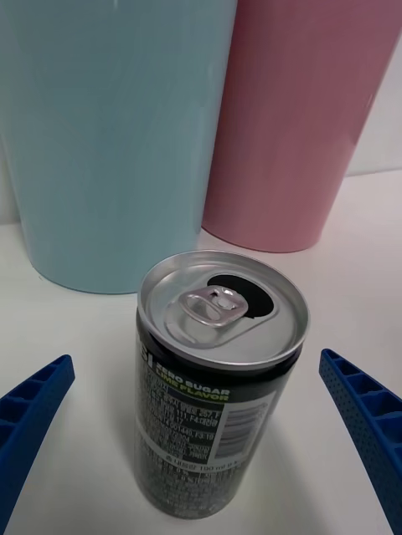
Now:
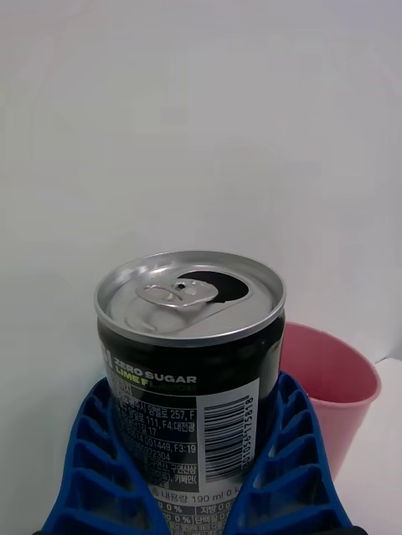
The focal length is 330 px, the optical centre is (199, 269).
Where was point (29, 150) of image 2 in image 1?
out of view
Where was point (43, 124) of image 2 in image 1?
out of view
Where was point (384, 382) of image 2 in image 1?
out of view
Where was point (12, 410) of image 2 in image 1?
out of view
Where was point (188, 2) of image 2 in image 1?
out of view
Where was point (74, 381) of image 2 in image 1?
out of view
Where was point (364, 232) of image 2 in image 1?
out of view
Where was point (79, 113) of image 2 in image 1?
out of view
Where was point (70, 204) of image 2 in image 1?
out of view
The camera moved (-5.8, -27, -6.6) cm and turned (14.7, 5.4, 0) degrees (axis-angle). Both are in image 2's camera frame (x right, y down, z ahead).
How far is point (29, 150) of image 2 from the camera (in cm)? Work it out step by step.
Match in image 1: out of view, so can't triangulate
Estimated depth ≈ 22.2 cm
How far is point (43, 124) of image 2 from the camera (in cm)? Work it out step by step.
Match in image 1: out of view, so can't triangulate
Estimated depth ≈ 22.2 cm
